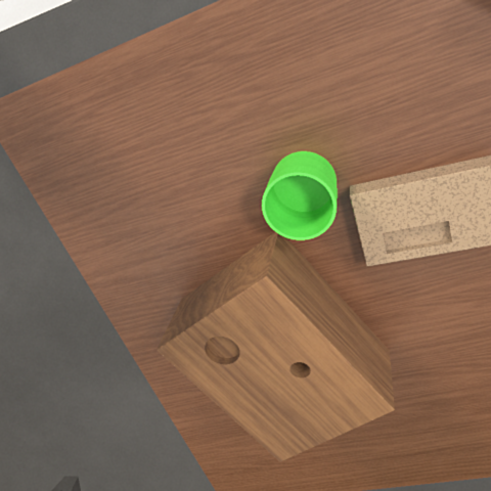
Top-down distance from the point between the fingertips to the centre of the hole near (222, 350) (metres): 0.150
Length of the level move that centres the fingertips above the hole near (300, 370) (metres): 0.145
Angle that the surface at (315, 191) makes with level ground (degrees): 0
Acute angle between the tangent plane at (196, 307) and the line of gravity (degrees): 0
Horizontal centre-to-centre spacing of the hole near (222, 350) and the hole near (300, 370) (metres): 0.052
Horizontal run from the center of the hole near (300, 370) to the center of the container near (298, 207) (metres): 0.106
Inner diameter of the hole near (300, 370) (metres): 0.013
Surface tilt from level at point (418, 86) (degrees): 0
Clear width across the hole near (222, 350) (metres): 0.024
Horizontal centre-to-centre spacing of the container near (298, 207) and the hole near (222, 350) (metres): 0.106
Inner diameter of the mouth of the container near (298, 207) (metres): 0.040
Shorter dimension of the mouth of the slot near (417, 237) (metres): 0.016
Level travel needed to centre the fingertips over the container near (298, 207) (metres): 0.045
